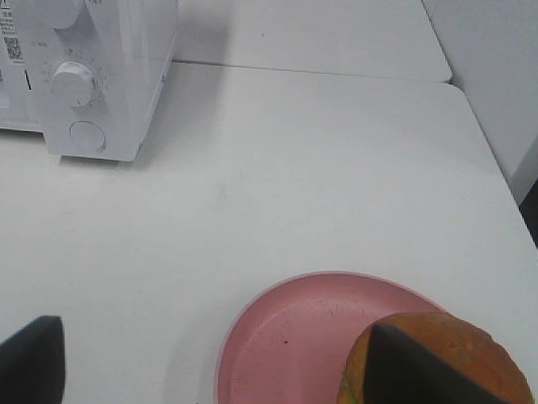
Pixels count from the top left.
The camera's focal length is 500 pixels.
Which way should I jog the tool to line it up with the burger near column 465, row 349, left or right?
Relative to the gripper, the burger near column 465, row 349 is on the right.

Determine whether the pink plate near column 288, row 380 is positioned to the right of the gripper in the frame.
Yes

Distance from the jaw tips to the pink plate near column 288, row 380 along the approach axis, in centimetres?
Ignoring sideways offset, the pink plate near column 288, row 380 is ahead of the fingertips along the gripper's pointing direction by 20.6 centimetres.

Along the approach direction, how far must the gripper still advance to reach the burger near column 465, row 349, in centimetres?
The remaining forward travel before the fingers are even with the burger near column 465, row 349 is 13.6 centimetres.

